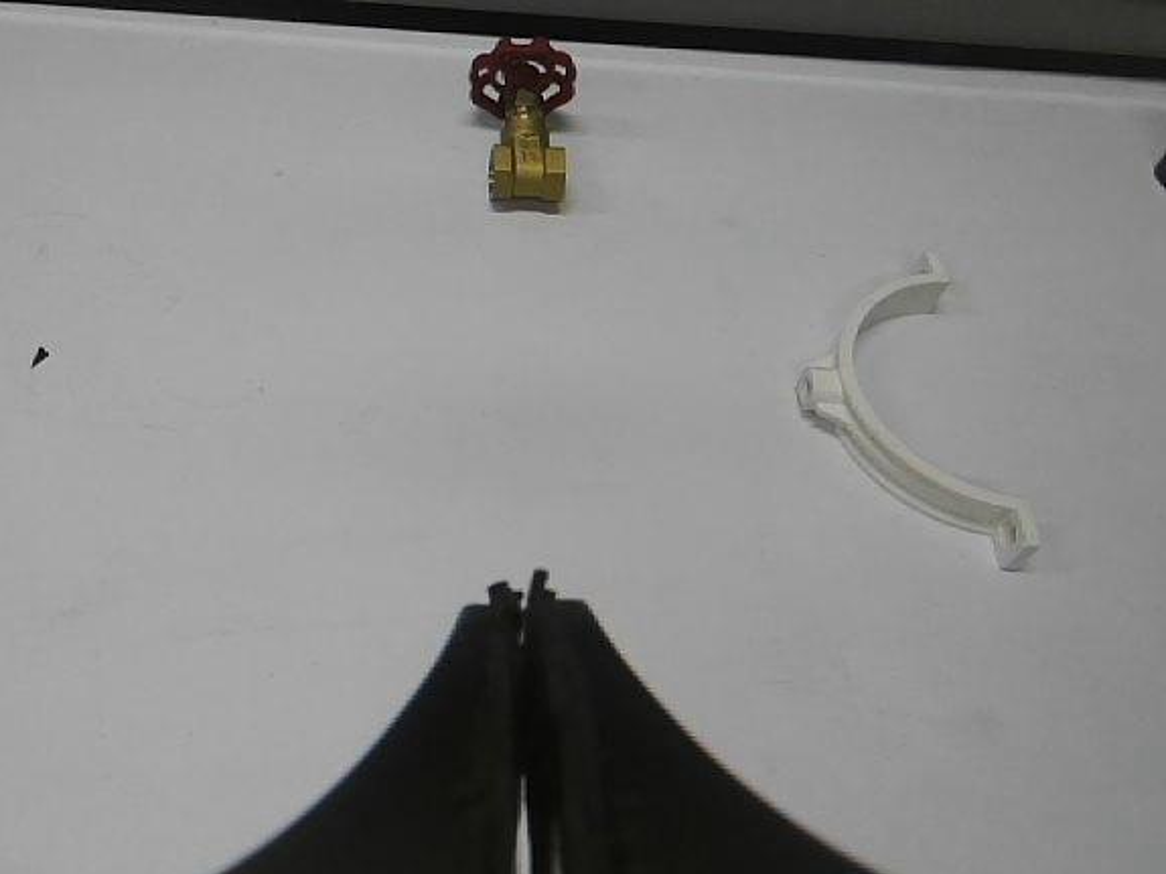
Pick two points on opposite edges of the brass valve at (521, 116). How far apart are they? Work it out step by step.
True size: about 7.3 cm
Edge pixels: (518, 196), (524, 46)
Apparent size = sqrt((524 - 518)^2 + (196 - 46)^2) = 150 px
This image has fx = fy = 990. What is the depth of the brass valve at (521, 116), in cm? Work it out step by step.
Distance from the camera = focal length * true size / apparent size = 990 * 7.3 / 150 = 48.2 cm
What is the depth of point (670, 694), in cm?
34.4
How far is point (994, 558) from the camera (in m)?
0.388
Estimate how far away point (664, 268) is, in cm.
45.8
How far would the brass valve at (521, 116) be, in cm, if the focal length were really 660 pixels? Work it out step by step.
Distance from the camera = focal length * true size / apparent size = 660 * 7.3 / 150 = 32.1 cm
